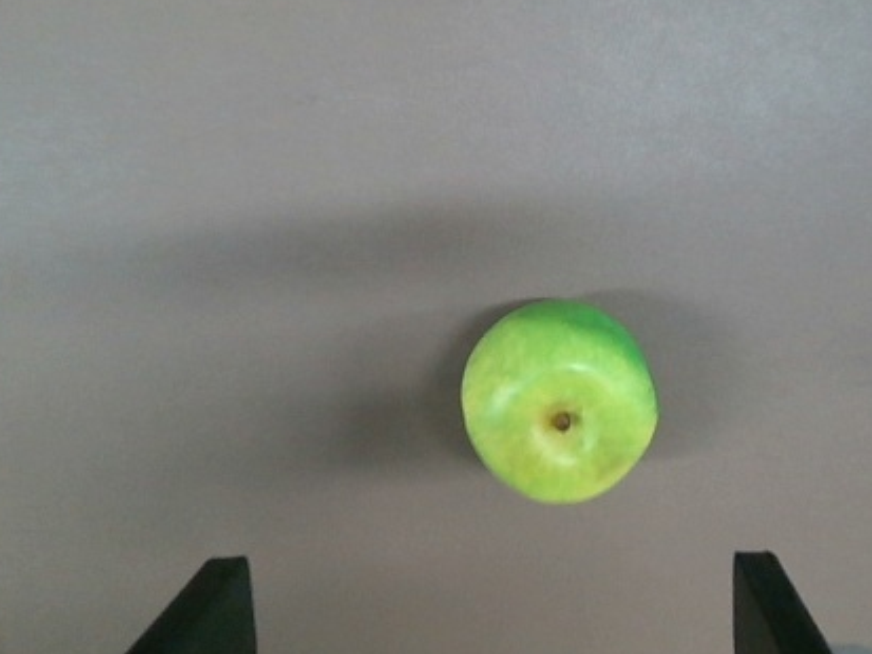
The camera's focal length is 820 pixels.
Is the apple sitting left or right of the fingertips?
right

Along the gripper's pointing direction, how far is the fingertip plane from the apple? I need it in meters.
~0.156 meters

